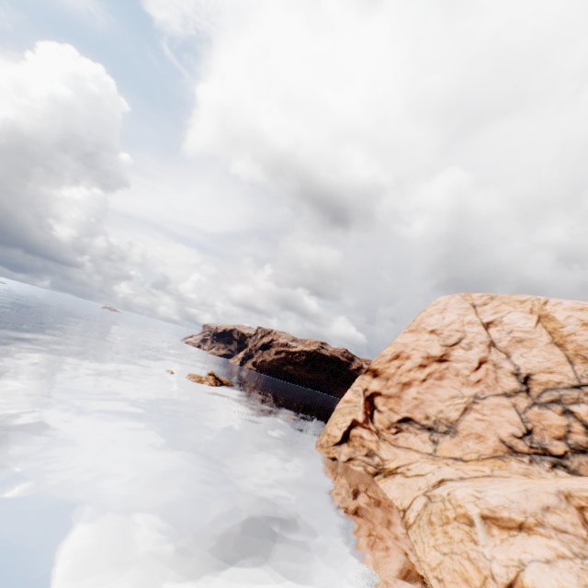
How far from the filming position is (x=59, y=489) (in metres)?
15.6

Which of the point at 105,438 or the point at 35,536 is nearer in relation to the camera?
the point at 35,536

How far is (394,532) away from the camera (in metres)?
20.9

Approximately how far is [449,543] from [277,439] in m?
20.2

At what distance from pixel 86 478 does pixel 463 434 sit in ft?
122

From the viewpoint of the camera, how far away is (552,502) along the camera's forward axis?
16.8 m

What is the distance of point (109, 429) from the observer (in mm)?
24453

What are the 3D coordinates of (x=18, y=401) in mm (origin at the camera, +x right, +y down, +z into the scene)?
(-23208, 9105, 24797)

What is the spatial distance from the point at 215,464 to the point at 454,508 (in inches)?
681

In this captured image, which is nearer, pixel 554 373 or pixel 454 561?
pixel 454 561

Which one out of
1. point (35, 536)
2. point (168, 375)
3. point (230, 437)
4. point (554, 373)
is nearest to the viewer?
point (35, 536)

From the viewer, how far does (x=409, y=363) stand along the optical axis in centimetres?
4425

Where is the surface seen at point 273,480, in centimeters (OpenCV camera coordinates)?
(-167, 1501, 2372)

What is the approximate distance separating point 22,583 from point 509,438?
39.9 m

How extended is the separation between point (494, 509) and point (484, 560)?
3247 mm

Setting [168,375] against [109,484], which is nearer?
[109,484]

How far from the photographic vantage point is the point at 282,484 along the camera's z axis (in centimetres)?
2336

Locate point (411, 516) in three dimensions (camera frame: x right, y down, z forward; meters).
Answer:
(8.96, 17.05, 22.50)

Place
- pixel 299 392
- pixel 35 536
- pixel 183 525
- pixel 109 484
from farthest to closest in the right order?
pixel 299 392, pixel 109 484, pixel 183 525, pixel 35 536

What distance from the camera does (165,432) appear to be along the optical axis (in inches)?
1070

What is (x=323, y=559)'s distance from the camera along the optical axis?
15.9 m

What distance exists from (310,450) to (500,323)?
1275 inches

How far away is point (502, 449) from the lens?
31297mm
